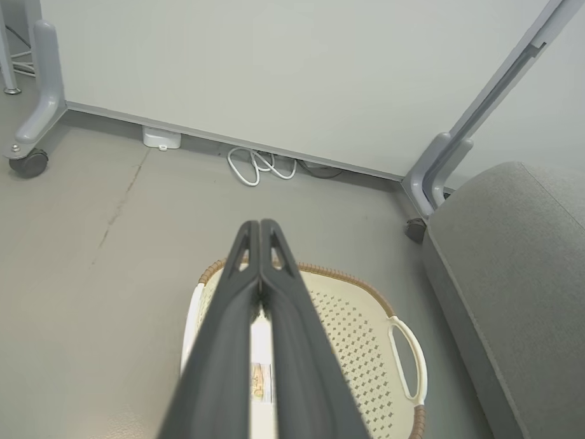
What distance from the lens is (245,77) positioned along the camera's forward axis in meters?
0.67

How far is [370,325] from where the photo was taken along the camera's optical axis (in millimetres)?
492

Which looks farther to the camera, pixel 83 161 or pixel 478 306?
pixel 83 161

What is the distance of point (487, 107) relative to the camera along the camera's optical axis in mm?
797

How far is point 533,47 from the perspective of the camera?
693 mm

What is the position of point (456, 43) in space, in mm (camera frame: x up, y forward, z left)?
(383, 669, -356)

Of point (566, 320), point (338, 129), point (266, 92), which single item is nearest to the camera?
point (566, 320)

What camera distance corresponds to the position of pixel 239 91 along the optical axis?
69.3 centimetres

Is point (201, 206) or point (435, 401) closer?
point (435, 401)

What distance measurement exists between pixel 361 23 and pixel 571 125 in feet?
2.20

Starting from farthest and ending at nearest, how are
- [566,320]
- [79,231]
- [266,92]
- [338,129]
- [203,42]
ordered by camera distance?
[338,129] → [266,92] → [203,42] → [79,231] → [566,320]

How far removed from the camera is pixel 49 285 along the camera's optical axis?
0.47 meters

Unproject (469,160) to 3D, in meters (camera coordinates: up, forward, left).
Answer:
(0.173, 0.927, -0.517)

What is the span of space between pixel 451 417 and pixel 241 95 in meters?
0.76

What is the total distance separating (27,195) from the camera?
553 mm

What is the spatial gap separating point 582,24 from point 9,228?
48.21 inches

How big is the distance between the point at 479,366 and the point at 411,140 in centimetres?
55.6

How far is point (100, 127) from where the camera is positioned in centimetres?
75.0

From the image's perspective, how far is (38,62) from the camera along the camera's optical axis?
1.895ft

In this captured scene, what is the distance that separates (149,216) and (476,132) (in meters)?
0.86

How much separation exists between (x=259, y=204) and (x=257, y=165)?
0.514ft

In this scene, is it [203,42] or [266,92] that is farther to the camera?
[266,92]

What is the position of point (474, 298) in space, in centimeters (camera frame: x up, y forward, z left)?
(-13.9, 57.3, -32.3)
